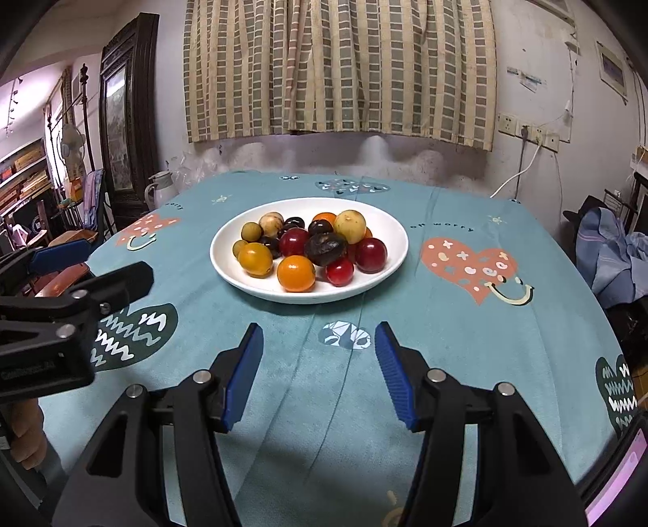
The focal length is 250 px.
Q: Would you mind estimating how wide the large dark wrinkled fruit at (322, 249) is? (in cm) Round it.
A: 4
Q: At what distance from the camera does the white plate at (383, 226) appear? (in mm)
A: 354
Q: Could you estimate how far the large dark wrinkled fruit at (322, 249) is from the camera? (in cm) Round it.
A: 25
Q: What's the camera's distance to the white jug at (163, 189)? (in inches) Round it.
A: 34
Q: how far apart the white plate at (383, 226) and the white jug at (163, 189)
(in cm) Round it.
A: 96
